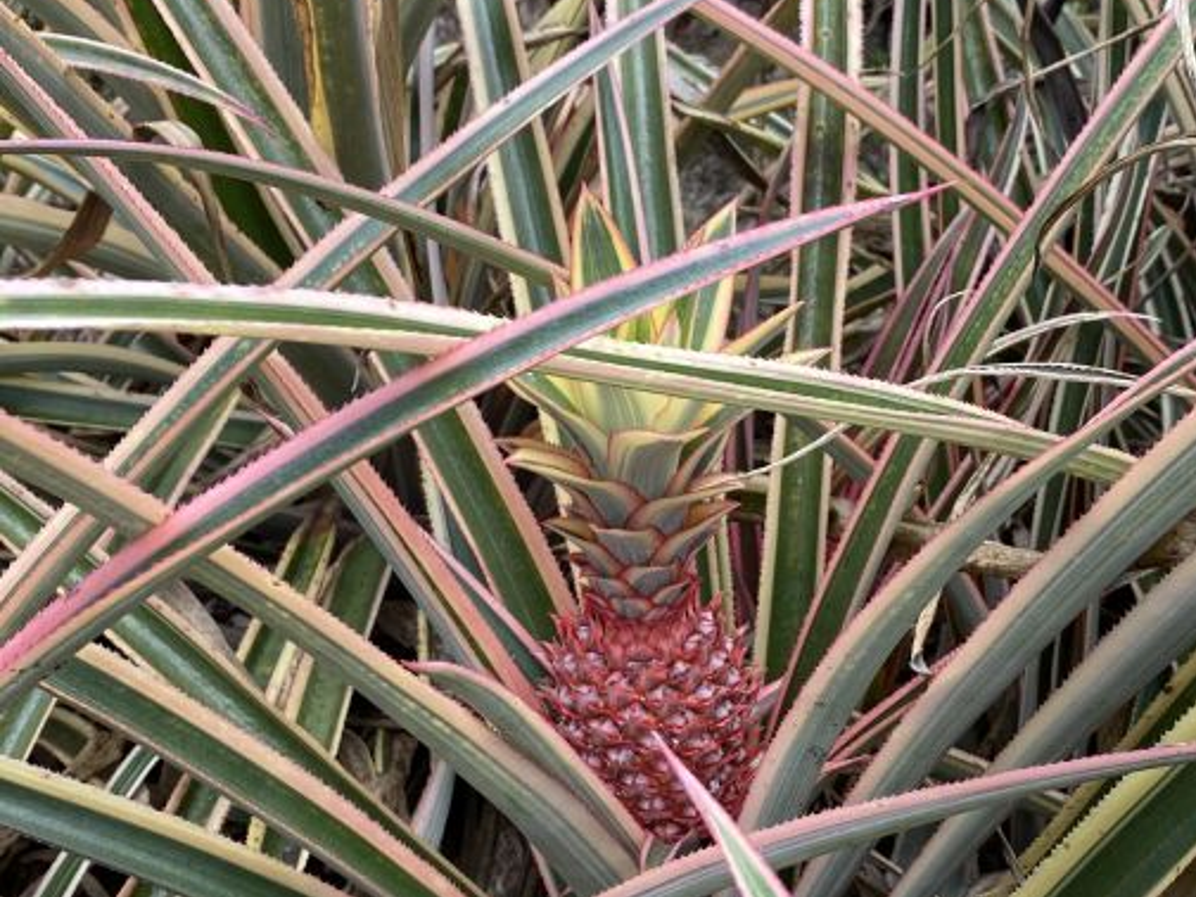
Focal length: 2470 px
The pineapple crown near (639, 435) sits eighty-seven centimetres from the camera.
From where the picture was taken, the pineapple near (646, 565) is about ninety-two centimetres away.
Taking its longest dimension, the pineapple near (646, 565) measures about twenty-four centimetres.
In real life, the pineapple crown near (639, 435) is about fourteen centimetres long.
